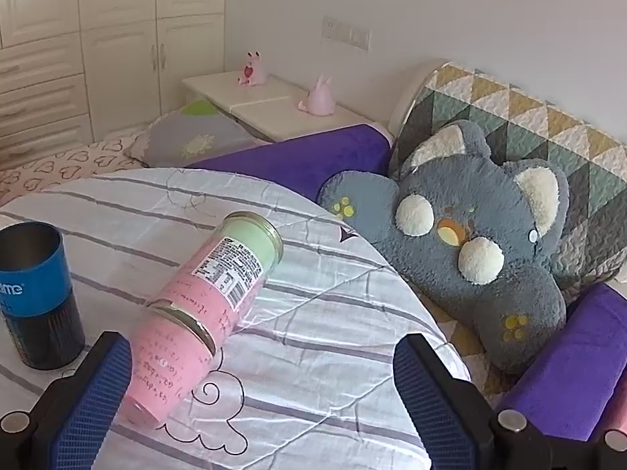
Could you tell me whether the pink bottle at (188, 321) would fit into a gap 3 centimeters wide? no
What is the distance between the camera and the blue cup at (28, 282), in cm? It's about 24.7 centimeters away.
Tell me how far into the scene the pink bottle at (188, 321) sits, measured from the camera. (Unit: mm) It's 279 millimeters away.
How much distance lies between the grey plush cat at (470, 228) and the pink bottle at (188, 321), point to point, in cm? About 65.8 centimeters.
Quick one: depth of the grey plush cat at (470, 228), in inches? The depth is 29.2 inches.
